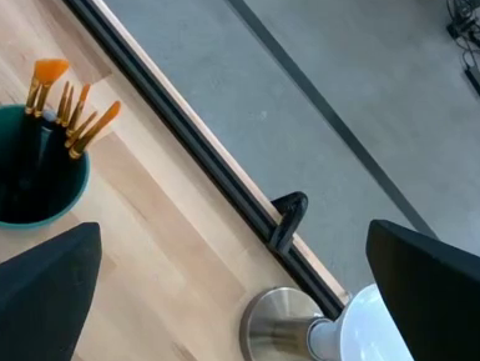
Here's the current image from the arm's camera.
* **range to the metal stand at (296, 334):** 39 cm
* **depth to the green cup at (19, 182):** 33 cm
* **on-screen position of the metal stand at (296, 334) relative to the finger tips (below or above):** below
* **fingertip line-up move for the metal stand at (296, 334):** right 8 cm / down 23 cm
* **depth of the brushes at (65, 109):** 28 cm
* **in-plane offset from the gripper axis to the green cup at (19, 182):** left 16 cm / down 7 cm
